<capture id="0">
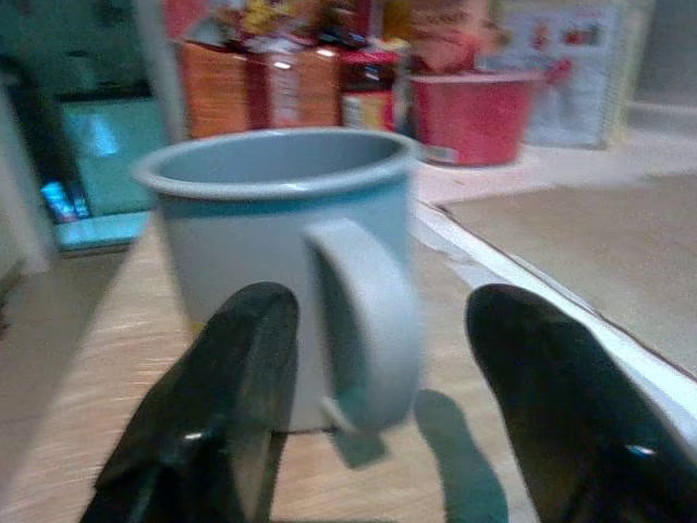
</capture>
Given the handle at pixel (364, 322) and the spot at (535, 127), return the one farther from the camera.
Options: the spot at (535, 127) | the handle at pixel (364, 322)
the spot at (535, 127)
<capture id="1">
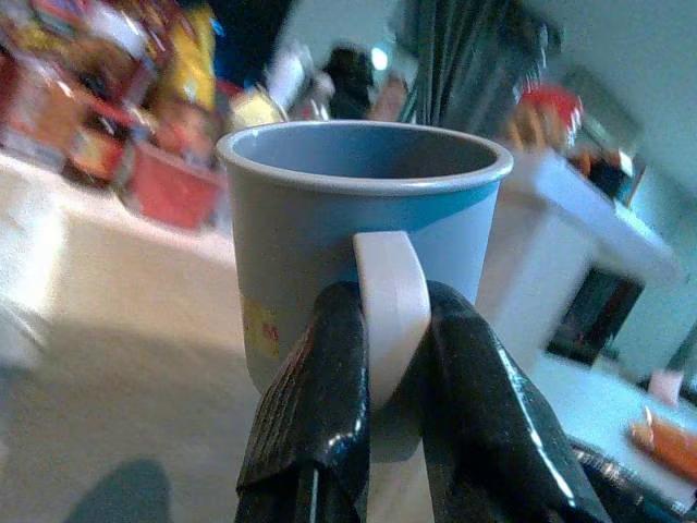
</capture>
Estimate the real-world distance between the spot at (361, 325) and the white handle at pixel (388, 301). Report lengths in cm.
0.6 cm.
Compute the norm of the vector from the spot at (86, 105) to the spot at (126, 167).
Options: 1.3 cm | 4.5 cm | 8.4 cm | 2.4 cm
8.4 cm
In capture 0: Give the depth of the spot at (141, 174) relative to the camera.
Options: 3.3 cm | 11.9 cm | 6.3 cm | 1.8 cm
11.9 cm
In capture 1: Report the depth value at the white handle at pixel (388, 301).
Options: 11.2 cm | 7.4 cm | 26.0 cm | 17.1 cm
7.4 cm
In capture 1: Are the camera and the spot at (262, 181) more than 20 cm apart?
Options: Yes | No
No
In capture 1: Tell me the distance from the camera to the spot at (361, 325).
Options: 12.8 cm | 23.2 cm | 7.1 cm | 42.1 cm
7.1 cm
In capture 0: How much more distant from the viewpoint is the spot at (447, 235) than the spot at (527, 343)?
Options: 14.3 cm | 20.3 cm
20.3 cm
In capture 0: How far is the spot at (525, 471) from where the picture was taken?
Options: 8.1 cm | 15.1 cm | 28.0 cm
8.1 cm
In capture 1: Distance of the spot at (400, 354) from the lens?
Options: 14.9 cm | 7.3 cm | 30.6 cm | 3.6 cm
7.3 cm
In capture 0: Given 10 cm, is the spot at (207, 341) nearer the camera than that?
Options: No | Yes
Yes
